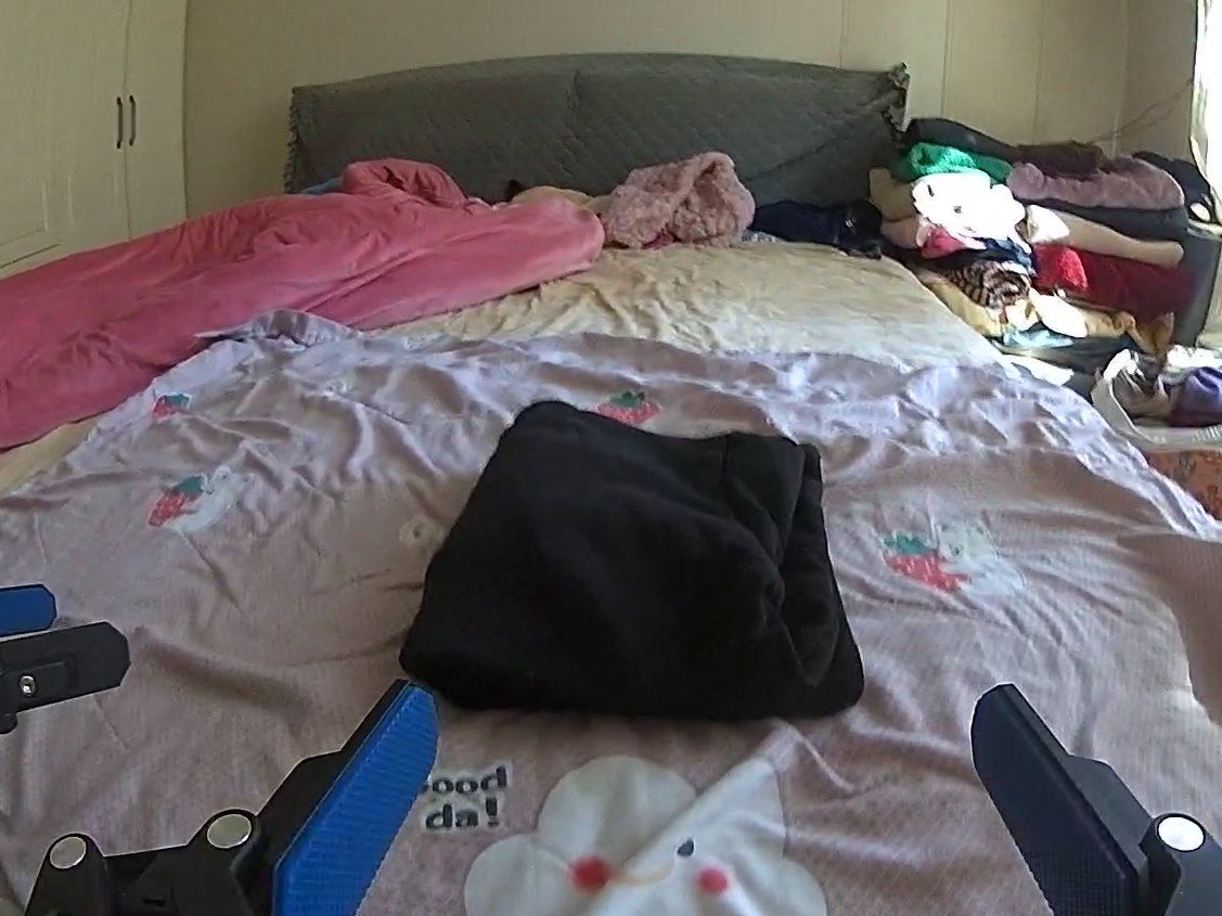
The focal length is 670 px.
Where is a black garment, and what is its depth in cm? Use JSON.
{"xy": [616, 569], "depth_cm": 29.7}
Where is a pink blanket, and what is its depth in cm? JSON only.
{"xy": [683, 202], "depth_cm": 166.8}
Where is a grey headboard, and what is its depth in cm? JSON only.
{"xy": [804, 133], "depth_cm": 186.3}
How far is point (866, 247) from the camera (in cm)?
164.4
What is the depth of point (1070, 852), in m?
0.07
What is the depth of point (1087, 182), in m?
1.47
